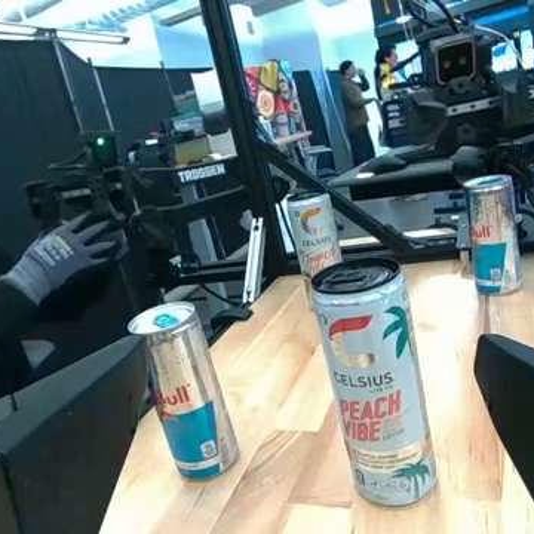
Prompt: After a 10 cm push forward along its pointing axis, is the end effector still shy of the slim can at (359, 288)? Reply YES or NO.
Response: YES.

Prompt: Which way should the end effector shift to line up with the slim can at (359, 288), left or right?
Response: right

